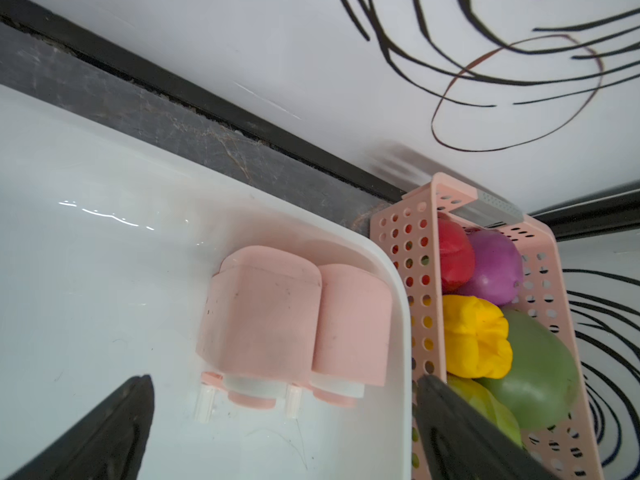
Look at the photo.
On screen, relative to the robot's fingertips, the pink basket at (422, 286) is higher.
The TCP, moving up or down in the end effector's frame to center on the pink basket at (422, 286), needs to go 1.7 inches down.
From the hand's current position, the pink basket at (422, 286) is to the right.
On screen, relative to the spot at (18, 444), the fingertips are higher.
